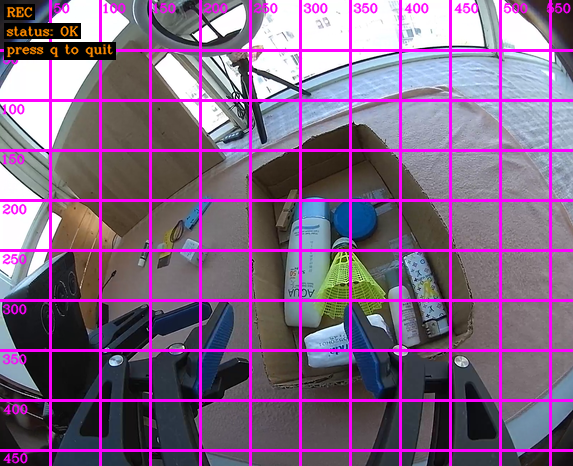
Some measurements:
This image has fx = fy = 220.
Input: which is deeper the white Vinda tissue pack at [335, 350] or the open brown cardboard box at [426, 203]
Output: the open brown cardboard box
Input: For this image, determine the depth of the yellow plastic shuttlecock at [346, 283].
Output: approximately 0.173 m
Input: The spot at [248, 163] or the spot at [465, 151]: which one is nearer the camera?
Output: the spot at [465, 151]
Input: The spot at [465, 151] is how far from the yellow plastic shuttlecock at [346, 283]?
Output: approximately 0.261 m
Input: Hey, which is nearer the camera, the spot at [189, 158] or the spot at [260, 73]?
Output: the spot at [260, 73]
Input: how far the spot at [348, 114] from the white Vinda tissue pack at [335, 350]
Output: approximately 0.396 m
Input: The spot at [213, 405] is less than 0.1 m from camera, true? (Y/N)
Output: N
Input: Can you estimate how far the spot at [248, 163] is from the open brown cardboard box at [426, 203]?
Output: approximately 0.354 m
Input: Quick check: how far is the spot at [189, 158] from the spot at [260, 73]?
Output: approximately 0.264 m
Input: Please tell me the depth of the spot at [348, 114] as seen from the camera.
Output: approximately 0.350 m
